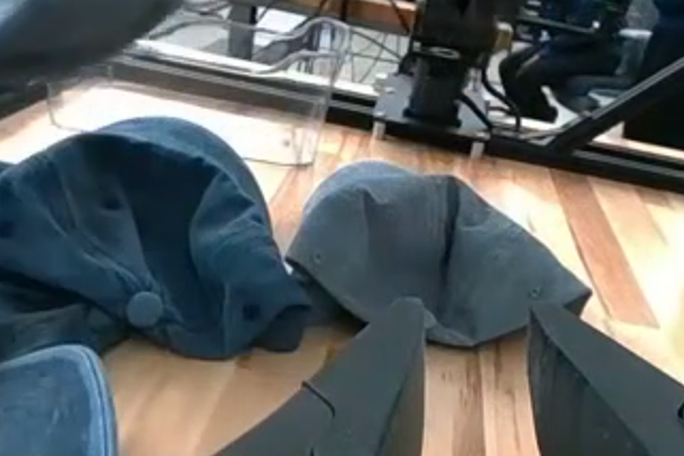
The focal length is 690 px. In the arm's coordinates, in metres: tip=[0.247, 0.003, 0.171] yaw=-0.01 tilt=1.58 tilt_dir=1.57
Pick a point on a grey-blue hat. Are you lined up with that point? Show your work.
Grey-blue hat: at (433, 256)
Spot straight below the gripper: below the image
Gap right in the image ≈ 0.013 m
Gap up in the image ≈ 0.302 m
Image right, in the arm's axes = (cos(yaw), sin(yaw)) = (cos(-0.01), sin(-0.01)) = (1.000, -0.010)
Image up, in the arm's axes = (-sin(yaw), cos(yaw)) = (0.010, 1.000)
Move = gap right × image right + gap up × image up = 0.013 × (1.000, -0.010) + 0.302 × (0.010, 1.000) = (0.016, 0.302) m
New position = tip + move = (0.247, 0.003) + (0.016, 0.302) = (0.263, 0.305) m
Distance to move = √(0.016² + 0.302²) = 0.302 m
Lined up (within 0.02 m)? 0.302 ≥ 0.02, so no
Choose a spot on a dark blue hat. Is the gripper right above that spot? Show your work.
Dark blue hat: at (62, 243)
Spot straight below the gripper: below the image
Gap right in the image ≈ -0.173 m
Gap up in the image ≈ 0.213 m
Image right, in the arm's axes = (cos(yaw), sin(yaw)) = (cos(-0.01), sin(-0.01)) = (1.000, -0.010)
Image up, in the arm's axes = (-sin(yaw), cos(yaw)) = (0.010, 1.000)
Move = gap right × image right + gap up × image up = -0.173 × (1.000, -0.010) + 0.213 × (0.010, 1.000) = (-0.171, 0.215) m
New position = tip + move = (0.247, 0.003) + (-0.171, 0.215) = (0.076, 0.218) m
Distance to move = √((-0.171)² + 0.215²) = 0.275 m
Lined up (within 0.02 m)? 0.275 ≥ 0.02, so no
